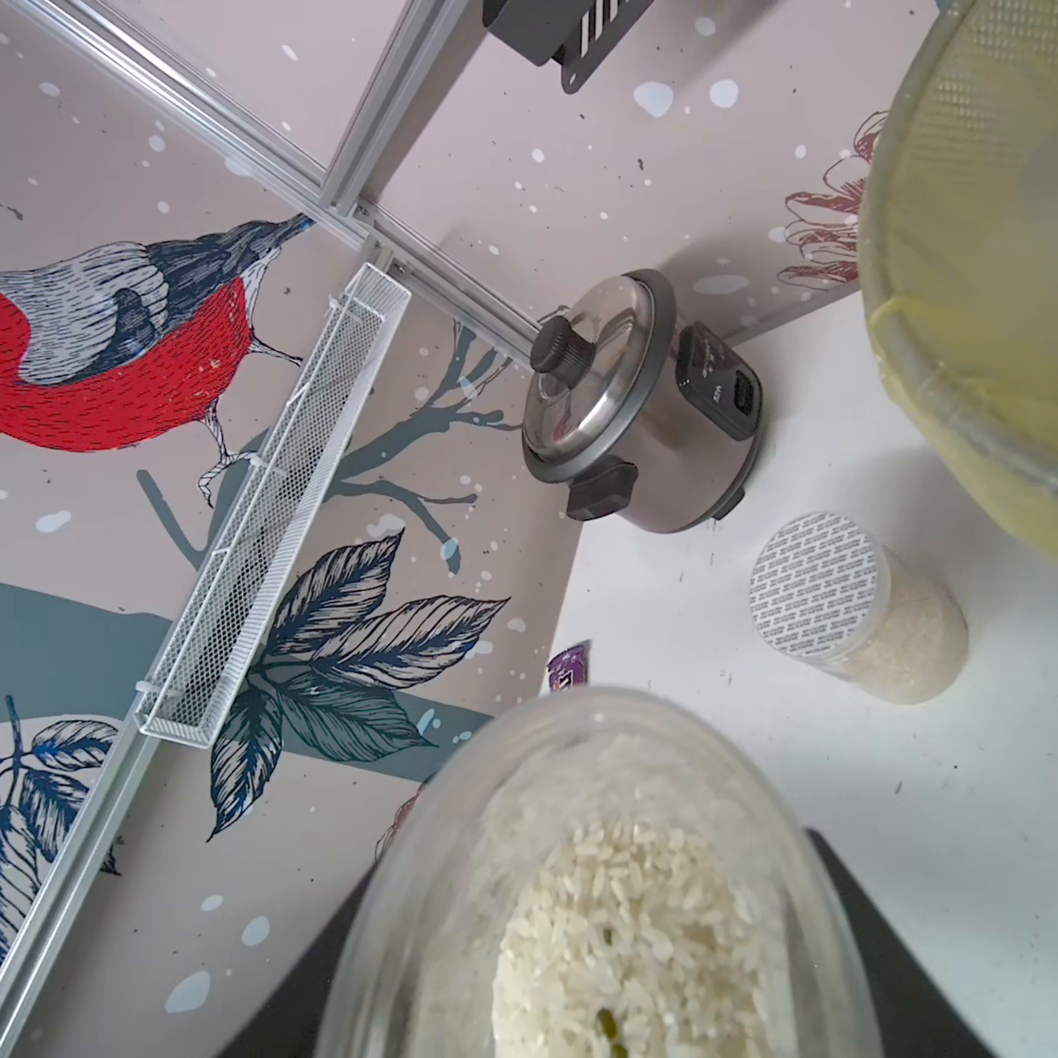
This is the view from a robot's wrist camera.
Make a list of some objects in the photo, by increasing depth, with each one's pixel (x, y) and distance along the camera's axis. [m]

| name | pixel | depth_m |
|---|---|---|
| silver rice cooker | [647, 416] | 0.492 |
| white wire mesh shelf | [190, 689] | 0.515 |
| purple packet | [569, 667] | 0.671 |

